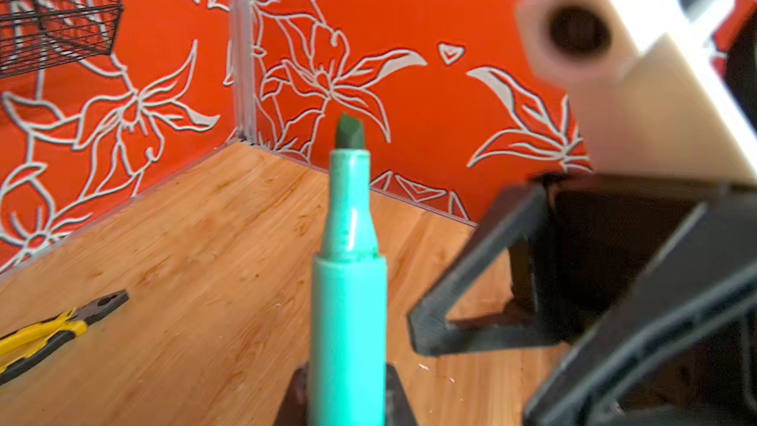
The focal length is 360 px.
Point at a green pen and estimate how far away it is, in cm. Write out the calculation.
Position in the image: (348, 293)
Opposite edges: (311, 312), (386, 313)
Size in the image = √((386 − 311)² + (313 − 312)²) = 75 px
Physical size ≈ 1.4 cm
Depth = focal length × physical size ÷ size in the image = 360 × 1.4 ÷ 75 = 6.7 cm
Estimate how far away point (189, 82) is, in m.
0.72
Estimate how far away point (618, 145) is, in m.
0.14
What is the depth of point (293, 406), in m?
0.08
